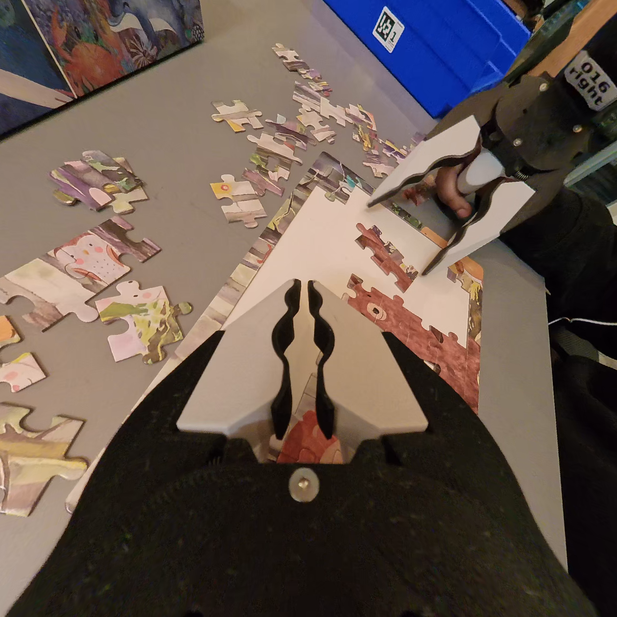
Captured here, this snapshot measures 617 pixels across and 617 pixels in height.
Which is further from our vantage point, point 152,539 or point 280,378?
point 280,378

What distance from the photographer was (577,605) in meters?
0.04

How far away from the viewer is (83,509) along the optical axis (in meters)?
0.05

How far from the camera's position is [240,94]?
23.8 cm

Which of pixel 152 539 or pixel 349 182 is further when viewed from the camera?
pixel 349 182

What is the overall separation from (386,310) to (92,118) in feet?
0.80

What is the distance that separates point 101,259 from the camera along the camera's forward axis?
14.0 centimetres

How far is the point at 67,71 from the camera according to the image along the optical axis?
0.16 meters

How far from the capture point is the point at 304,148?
24.6 cm

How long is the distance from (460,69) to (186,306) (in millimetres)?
456

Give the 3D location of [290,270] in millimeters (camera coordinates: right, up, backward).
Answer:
(-13, 27, -187)

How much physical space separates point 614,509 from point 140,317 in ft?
1.14

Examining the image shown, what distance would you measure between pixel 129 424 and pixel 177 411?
11mm

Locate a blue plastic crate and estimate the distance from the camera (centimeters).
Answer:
[444,50], 34.0 centimeters

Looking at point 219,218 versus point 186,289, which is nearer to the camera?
point 186,289

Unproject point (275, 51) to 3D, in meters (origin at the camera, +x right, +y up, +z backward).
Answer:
(-0.036, 0.286, -0.288)

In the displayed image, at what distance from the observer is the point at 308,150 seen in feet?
0.81

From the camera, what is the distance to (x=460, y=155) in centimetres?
20.9
